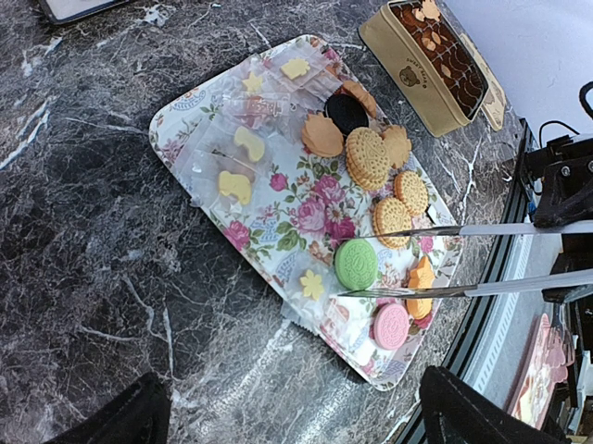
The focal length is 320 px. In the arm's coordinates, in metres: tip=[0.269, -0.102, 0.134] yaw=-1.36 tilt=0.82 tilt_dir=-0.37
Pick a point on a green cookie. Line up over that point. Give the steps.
Green cookie: at (357, 264)
Where the gripper would land: (202, 344)
Gap right in the image: about 0.125 m
Gap up in the image: about 0.059 m
Image right, in the arm's axes = (cos(yaw), sin(yaw)) = (cos(-1.36), sin(-1.36)) = (0.209, -0.978)
Image up, in the arm's axes = (-sin(yaw), cos(yaw)) = (0.978, 0.209)
Move = gap right * image right + gap up * image up = 0.125 * (0.209, -0.978) + 0.059 * (0.978, 0.209) = (0.084, -0.110) m
New position = tip + move = (0.269, -0.102) + (0.084, -0.110) = (0.353, -0.212) m
Length of the move = sqrt(0.084^2 + (-0.110)^2) = 0.138 m
Lined up before moving (within 0.02 m)? 0.138 >= 0.02, so no
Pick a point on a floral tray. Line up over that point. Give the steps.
Floral tray: at (296, 213)
Where the gripper would land: (202, 344)
Gap right in the image: about 0.071 m
Gap up in the image: about 0.096 m
Image right, in the arm's axes = (cos(yaw), sin(yaw)) = (cos(-1.36), sin(-1.36)) = (0.209, -0.978)
Image up, in the arm's axes = (-sin(yaw), cos(yaw)) = (0.978, 0.209)
Move = gap right * image right + gap up * image up = 0.071 * (0.209, -0.978) + 0.096 * (0.978, 0.209) = (0.109, -0.049) m
New position = tip + move = (0.269, -0.102) + (0.109, -0.049) = (0.378, -0.151) m
Length of the move = sqrt(0.109^2 + (-0.049)^2) = 0.120 m
Lined up before moving (within 0.02 m)? 0.120 >= 0.02, so no
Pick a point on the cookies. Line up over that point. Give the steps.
Cookies: at (368, 153)
Where the gripper would land: (202, 344)
Gap right in the image: about 0.129 m
Gap up in the image: about 0.152 m
Image right, in the arm's axes = (cos(yaw), sin(yaw)) = (cos(-1.36), sin(-1.36)) = (0.209, -0.978)
Image up, in the arm's axes = (-sin(yaw), cos(yaw)) = (0.978, 0.209)
Move = gap right * image right + gap up * image up = 0.129 * (0.209, -0.978) + 0.152 * (0.978, 0.209) = (0.176, -0.094) m
New position = tip + move = (0.269, -0.102) + (0.176, -0.094) = (0.445, -0.196) m
Length of the move = sqrt(0.176^2 + (-0.094)^2) = 0.200 m
Lined up before moving (within 0.02 m)? 0.200 >= 0.02, so no
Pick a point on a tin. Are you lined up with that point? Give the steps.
Tin: at (408, 78)
Where the gripper would land: (202, 344)
Gap right in the image: about 0.220 m
Gap up in the image: about 0.283 m
Image right, in the arm's axes = (cos(yaw), sin(yaw)) = (cos(-1.36), sin(-1.36)) = (0.209, -0.978)
Image up, in the arm's axes = (-sin(yaw), cos(yaw)) = (0.978, 0.209)
Move = gap right * image right + gap up * image up = 0.220 * (0.209, -0.978) + 0.283 * (0.978, 0.209) = (0.323, -0.156) m
New position = tip + move = (0.269, -0.102) + (0.323, -0.156) = (0.592, -0.258) m
Length of the move = sqrt(0.323^2 + (-0.156)^2) = 0.359 m
Lined up (within 0.02 m)? 0.359 >= 0.02, so no
